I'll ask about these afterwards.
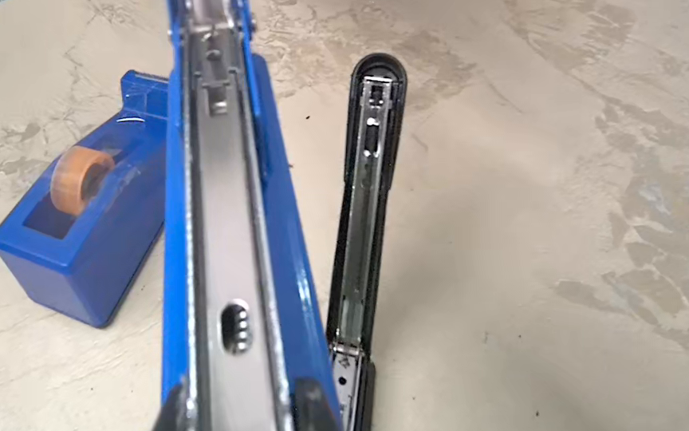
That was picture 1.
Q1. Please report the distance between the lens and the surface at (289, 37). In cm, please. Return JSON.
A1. {"estimate_cm": 48.0}

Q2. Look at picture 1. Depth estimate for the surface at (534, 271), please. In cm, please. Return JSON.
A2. {"estimate_cm": 35.7}

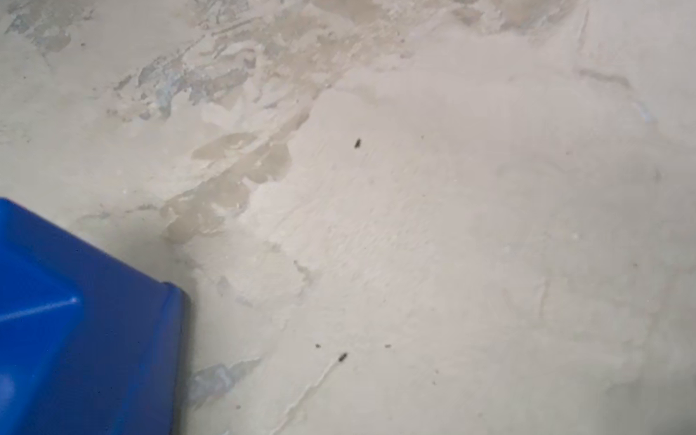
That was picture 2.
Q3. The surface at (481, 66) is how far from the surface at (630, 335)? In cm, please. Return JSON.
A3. {"estimate_cm": 10.7}

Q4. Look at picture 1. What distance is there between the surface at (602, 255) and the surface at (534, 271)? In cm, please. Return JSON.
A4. {"estimate_cm": 4.3}

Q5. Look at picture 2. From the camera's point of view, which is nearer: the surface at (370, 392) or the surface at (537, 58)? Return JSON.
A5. {"estimate": "surface at (370, 392)"}

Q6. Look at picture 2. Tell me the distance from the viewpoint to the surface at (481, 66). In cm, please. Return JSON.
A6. {"estimate_cm": 18.8}

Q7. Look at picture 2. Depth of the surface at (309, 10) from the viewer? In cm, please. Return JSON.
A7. {"estimate_cm": 23.9}

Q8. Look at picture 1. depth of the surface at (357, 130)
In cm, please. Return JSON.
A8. {"estimate_cm": 27.3}

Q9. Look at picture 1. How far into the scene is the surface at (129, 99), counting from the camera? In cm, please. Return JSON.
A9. {"estimate_cm": 34.8}

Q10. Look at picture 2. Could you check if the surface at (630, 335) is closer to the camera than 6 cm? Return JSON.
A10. {"estimate": false}

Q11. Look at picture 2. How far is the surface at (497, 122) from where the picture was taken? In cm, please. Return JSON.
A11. {"estimate_cm": 17.1}

